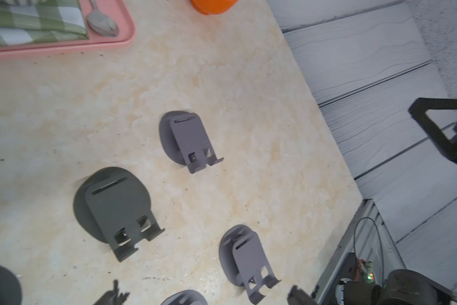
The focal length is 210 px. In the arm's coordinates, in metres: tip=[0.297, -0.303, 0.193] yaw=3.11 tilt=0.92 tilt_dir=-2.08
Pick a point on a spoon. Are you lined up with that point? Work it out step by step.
Spoon: at (101, 23)
Spot straight below the gripper: (118, 270)
Error right in the image ≈ -0.059 m
Error up in the image ≈ 0.293 m
Image right, in the arm's axes = (cos(yaw), sin(yaw)) = (cos(3.11), sin(3.11)) = (-1.000, 0.032)
Image up, in the arm's axes = (-sin(yaw), cos(yaw)) = (-0.032, -1.000)
Move = error right × image right + error up × image up = -0.059 × (-1.000, 0.032) + 0.293 × (-0.032, -1.000) = (0.050, -0.295) m
New position = tip + move = (0.297, -0.303) + (0.050, -0.295) = (0.347, -0.598) m
Distance to move = √(0.050² + (-0.295)²) = 0.299 m
Lined up (within 0.02 m)? 0.299 ≥ 0.02, so no
